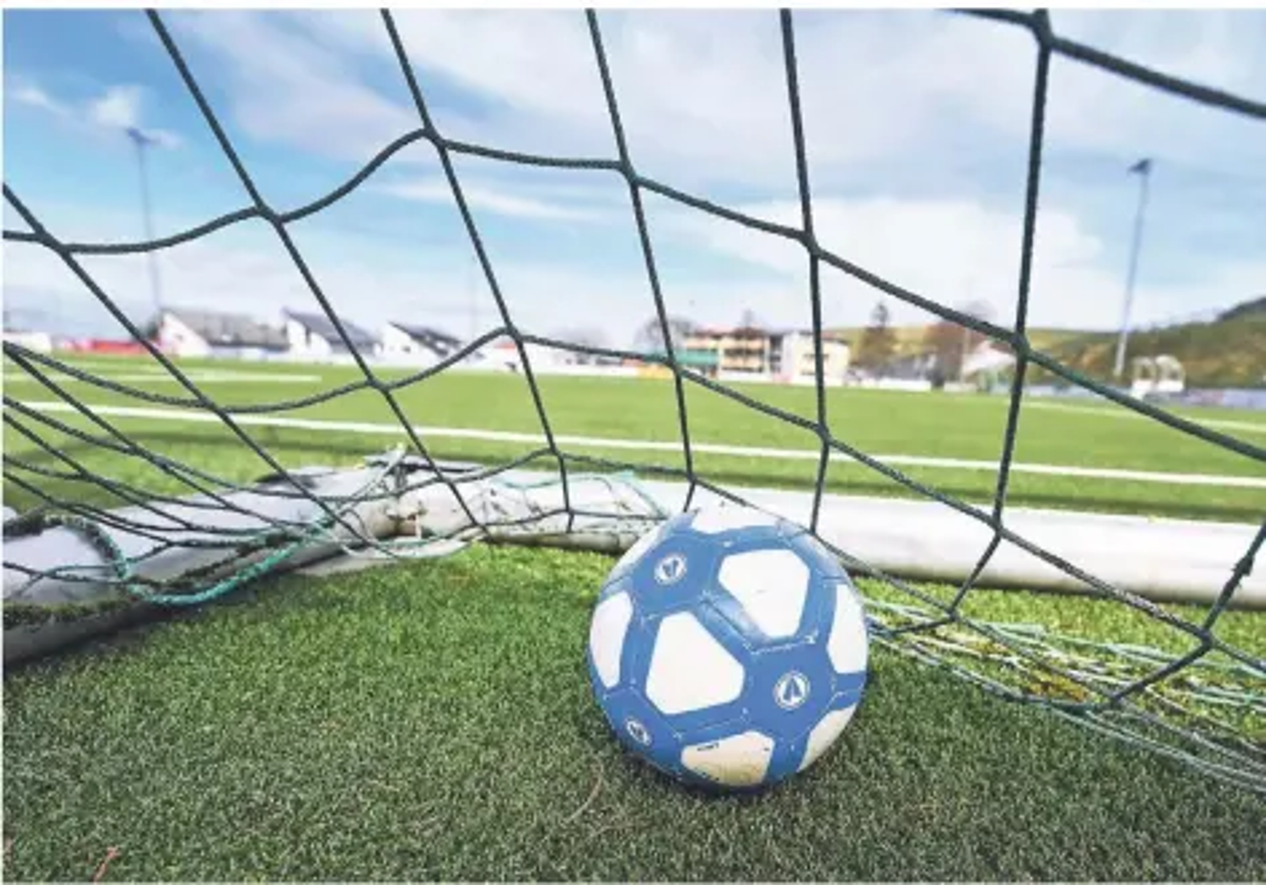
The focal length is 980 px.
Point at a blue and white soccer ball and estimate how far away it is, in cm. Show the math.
Pixel: (728, 647)
Opposite edges: (693, 513), (765, 784)
Apparent size = √((765 - 693)² + (784 - 513)²) = 280 px
Actual size ≈ 22.1 cm
Depth = focal length × actual size / apparent size = 980 × 22.1 / 280 = 77.3 cm
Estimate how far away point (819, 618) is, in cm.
77.7
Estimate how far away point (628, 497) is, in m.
0.875
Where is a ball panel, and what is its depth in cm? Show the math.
Pixel: (789, 690)
Opposite edges: (768, 733), (814, 644)
Apparent size = √((814 - 768)² + (733 - 644)²) = 100 px
Actual size ≈ 7.8 cm
Depth = focal length × actual size / apparent size = 980 × 7.8 / 100 = 76.4 cm
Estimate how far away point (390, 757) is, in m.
0.787
